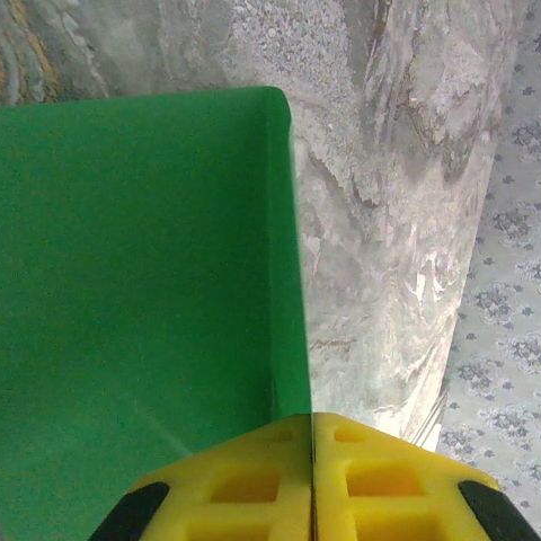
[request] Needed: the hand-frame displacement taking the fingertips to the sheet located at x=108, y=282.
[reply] 4.5 cm to the left, 2.8 cm up and 1.7 cm forward
